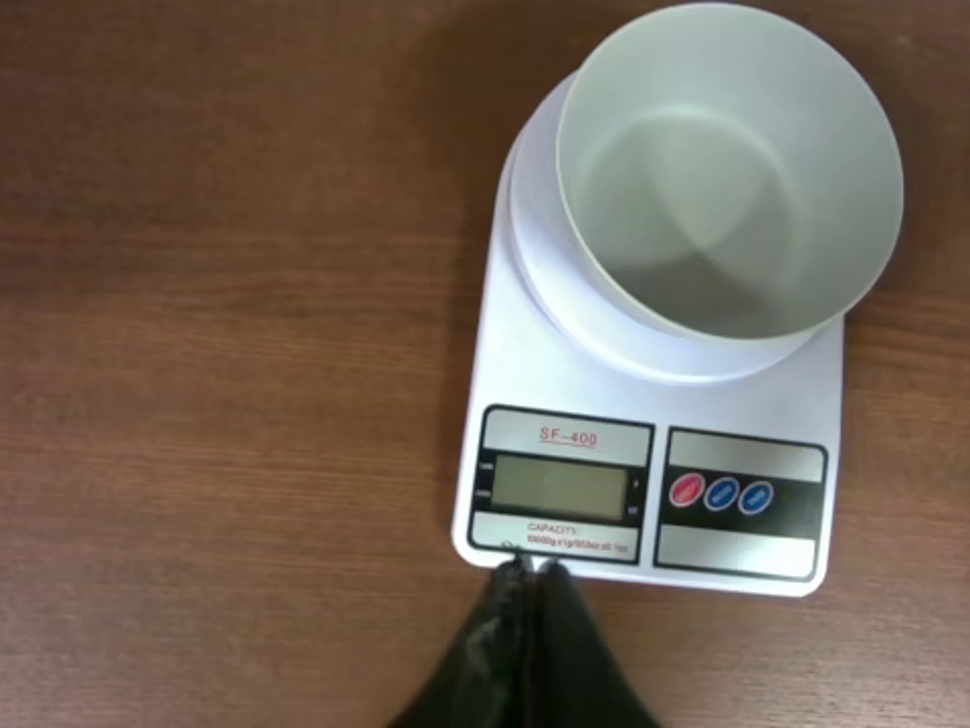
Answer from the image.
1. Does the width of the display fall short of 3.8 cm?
Yes
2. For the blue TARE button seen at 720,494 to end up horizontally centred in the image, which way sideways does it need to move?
Left
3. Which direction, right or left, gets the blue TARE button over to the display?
Left
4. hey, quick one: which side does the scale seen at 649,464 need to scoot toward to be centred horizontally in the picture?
Left
